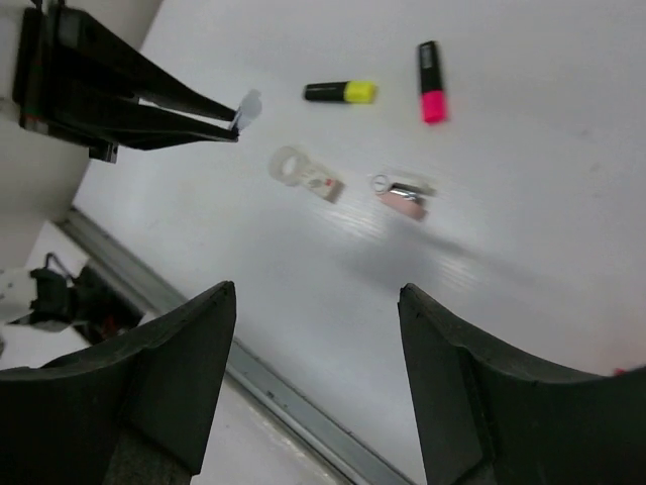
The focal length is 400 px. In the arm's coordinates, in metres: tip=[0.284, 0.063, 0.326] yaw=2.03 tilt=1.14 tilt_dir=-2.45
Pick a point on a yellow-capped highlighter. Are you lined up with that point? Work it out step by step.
Yellow-capped highlighter: at (350, 91)
Spot straight below the gripper: (458, 315)
Error right in the image ≈ -0.116 m
Error up in the image ≈ 0.289 m
Image right, in the arm's axes = (cos(yaw), sin(yaw)) = (cos(2.03), sin(2.03)) = (-0.443, 0.896)
Image up, in the arm's axes = (-sin(yaw), cos(yaw)) = (-0.896, -0.443)
Move = error right × image right + error up × image up = -0.116 × (-0.443, 0.896) + 0.289 × (-0.896, -0.443) = (-0.208, -0.232) m
Target = tip + move = (0.284, 0.063) + (-0.208, -0.232) = (0.076, -0.169) m
Length of the move = √((-0.208)² + (-0.232)²) = 0.312 m
Lined up (within 0.02 m)? 0.312 ≥ 0.02, so no
